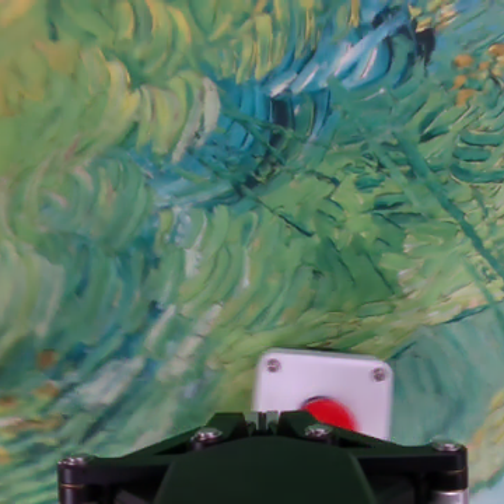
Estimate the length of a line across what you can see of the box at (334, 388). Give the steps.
Real size ≈ 7.4 cm
Opposite edges: (257, 371), (391, 401)
Size in pixels = √((391 - 257)² + (401 - 371)²) = 137 px
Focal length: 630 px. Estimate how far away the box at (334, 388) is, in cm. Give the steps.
Depth = focal length × real size / size in pixels = 630 × 7.4 / 137 = 34.0 cm
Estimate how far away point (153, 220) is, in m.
0.420
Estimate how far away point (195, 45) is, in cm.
42.8
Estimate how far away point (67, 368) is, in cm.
41.5
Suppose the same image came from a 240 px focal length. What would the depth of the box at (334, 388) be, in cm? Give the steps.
Depth = focal length × real size / size in pixels = 240 × 7.4 / 137 = 13.0 cm
